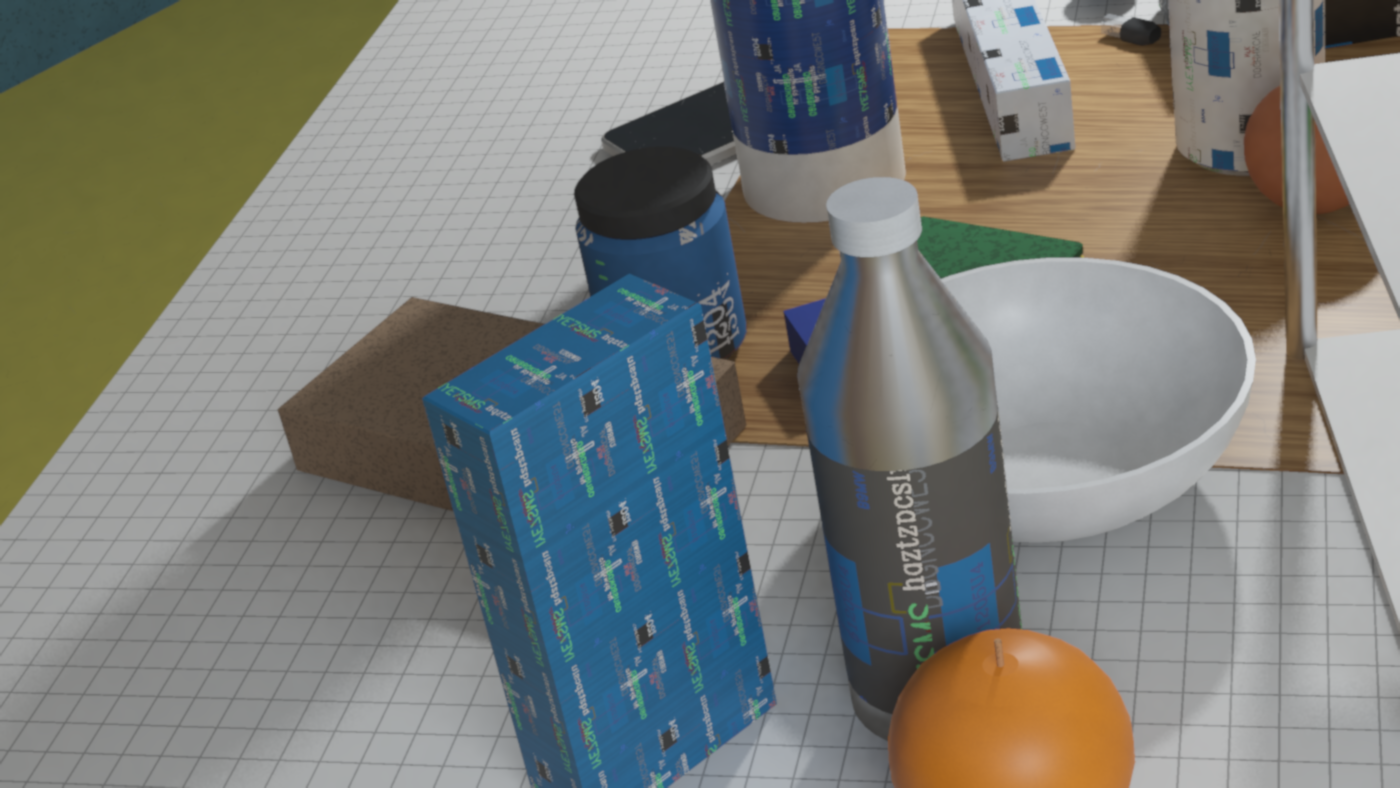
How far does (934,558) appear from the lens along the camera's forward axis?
769 mm

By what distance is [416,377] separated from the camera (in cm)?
102.3

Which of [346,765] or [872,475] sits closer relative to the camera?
[872,475]

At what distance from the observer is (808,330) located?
3.373 ft

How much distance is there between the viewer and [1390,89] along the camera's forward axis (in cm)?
88.4

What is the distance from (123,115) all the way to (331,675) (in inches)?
99.55

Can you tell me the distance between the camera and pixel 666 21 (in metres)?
1.407

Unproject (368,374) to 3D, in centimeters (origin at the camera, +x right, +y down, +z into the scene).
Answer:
(-15.4, -0.9, 103.3)

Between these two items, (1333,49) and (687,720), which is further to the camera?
(1333,49)

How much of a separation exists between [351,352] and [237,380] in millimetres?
100

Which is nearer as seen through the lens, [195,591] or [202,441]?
[195,591]

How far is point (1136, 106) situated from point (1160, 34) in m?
0.080

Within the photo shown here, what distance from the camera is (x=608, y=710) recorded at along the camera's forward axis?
2.582 feet

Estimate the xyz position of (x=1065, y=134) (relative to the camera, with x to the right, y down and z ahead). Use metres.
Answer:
(0.193, -0.137, 1.171)

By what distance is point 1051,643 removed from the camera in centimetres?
74.8

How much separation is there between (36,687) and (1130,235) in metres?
0.556

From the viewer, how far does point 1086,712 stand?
0.725m
